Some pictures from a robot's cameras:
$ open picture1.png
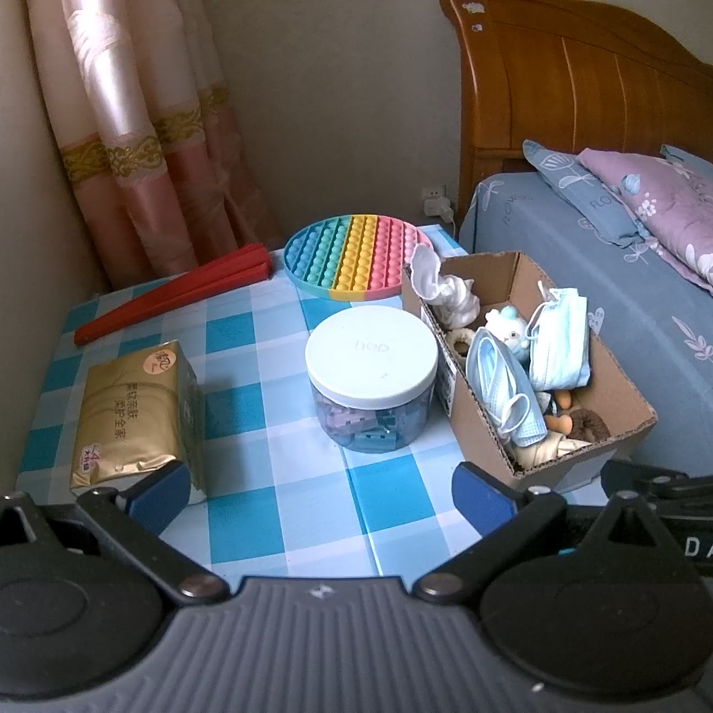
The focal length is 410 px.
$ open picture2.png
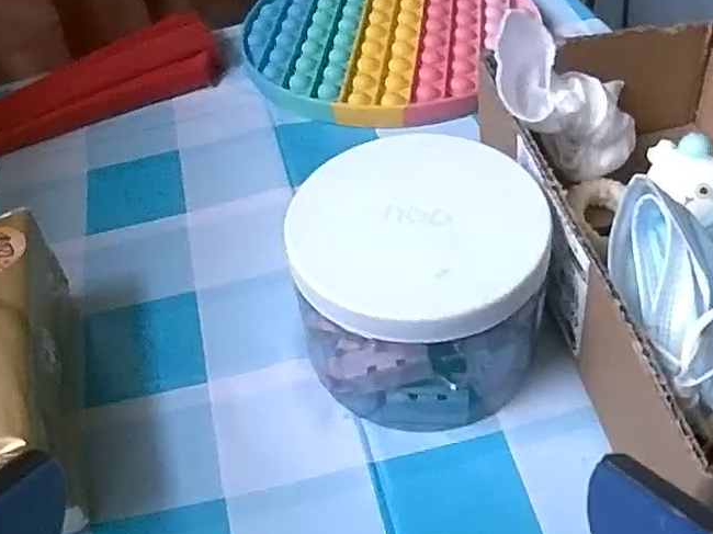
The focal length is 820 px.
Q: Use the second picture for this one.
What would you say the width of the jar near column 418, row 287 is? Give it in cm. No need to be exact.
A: 8
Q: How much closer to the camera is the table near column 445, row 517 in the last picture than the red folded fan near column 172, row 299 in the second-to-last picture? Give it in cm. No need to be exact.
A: 19
